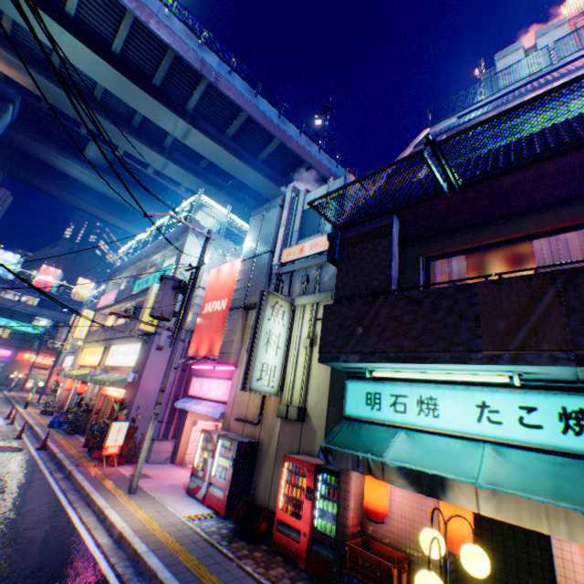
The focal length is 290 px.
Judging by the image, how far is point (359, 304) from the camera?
5.66 metres

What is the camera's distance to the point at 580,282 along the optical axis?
3.55 m

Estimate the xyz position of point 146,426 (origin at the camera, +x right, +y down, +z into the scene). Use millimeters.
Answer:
(-6865, 6349, 13773)

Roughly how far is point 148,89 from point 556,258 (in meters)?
26.9

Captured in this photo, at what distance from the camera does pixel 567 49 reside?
11.5m

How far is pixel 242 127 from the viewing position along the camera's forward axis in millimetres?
24969

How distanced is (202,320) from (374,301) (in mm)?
11815

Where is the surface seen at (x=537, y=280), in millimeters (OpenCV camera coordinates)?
(3245, -151, 3854)

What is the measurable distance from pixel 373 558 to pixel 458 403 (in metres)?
2.96

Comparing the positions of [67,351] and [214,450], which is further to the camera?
[67,351]

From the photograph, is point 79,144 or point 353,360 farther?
point 79,144

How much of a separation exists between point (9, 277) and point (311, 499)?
66.3m

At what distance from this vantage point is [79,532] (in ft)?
22.8

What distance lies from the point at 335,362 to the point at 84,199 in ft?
149

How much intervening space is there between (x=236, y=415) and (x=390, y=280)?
8.52 m

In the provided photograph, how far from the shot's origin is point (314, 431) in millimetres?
8656

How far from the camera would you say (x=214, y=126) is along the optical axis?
25266 millimetres

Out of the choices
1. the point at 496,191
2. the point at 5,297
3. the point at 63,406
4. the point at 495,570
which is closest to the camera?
the point at 496,191

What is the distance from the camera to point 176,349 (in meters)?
11.0

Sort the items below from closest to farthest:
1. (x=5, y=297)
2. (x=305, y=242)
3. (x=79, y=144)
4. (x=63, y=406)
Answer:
1. (x=305, y=242)
2. (x=63, y=406)
3. (x=79, y=144)
4. (x=5, y=297)

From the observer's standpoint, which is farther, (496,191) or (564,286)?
(496,191)

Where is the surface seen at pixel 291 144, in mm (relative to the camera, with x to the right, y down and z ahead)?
(-41, -13224, 26203)

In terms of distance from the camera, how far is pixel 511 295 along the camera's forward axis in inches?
157
